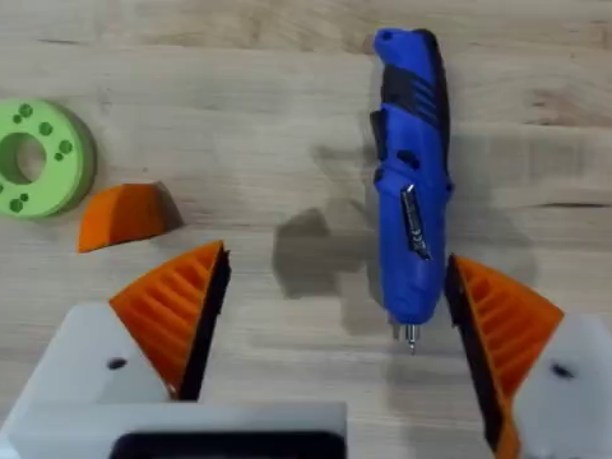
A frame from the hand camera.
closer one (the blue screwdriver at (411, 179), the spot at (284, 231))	The blue screwdriver at (411, 179).
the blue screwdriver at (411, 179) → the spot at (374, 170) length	0.047 metres.
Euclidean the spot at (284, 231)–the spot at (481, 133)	0.167 metres.
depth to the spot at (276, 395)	0.377 metres.
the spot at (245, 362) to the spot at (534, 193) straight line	0.261 metres.
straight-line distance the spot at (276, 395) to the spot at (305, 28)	0.286 metres.
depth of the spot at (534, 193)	0.343 metres.
